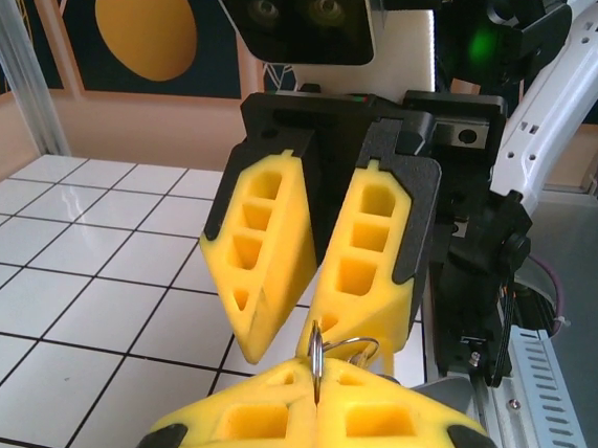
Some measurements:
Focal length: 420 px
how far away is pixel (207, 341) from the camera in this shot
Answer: 43.4 cm.
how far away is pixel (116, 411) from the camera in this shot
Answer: 37.0 cm.
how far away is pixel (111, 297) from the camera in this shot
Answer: 48.7 cm.
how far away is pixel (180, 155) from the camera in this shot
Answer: 80.7 cm.
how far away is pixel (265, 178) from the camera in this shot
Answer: 13.8 cm.
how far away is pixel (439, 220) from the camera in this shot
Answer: 16.2 cm.
